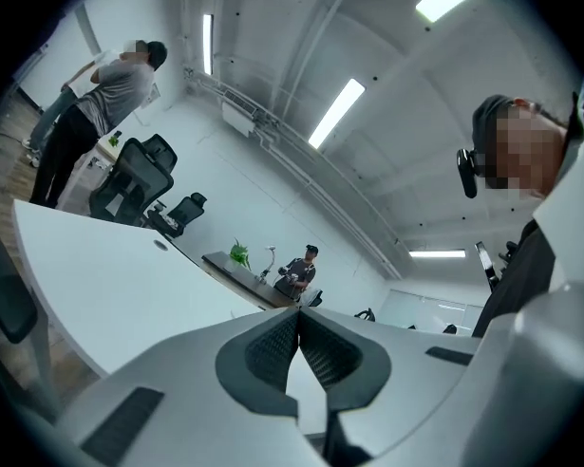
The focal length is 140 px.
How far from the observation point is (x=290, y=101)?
2.159m

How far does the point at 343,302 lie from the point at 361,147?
11.762 ft

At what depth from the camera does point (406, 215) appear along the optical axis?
2.986 meters

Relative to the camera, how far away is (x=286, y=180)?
10.640 ft

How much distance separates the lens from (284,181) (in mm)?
3223

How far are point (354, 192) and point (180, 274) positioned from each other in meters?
3.685

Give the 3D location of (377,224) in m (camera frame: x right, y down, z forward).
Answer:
(2.329, -0.250, 3.551)

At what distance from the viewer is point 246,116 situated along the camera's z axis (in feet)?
7.987

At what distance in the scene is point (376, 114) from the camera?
176.6cm

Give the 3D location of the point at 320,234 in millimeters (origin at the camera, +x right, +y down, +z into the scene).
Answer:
(671, 34, 3327)

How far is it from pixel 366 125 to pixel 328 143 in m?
0.946

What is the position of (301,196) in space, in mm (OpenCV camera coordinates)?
(221, -885, 3306)

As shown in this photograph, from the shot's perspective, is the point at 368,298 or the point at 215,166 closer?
the point at 215,166

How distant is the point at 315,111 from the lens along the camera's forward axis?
225.5 centimetres

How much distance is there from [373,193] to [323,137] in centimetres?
206.4

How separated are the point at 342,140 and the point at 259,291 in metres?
3.111

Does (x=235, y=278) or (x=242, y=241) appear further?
(x=242, y=241)

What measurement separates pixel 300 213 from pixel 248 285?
2.440 metres

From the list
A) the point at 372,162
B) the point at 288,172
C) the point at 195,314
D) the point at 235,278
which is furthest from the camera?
the point at 288,172

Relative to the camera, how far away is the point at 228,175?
284.4cm

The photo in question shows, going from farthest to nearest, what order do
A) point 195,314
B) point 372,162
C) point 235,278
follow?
point 372,162, point 235,278, point 195,314

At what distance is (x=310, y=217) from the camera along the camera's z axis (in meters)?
3.307
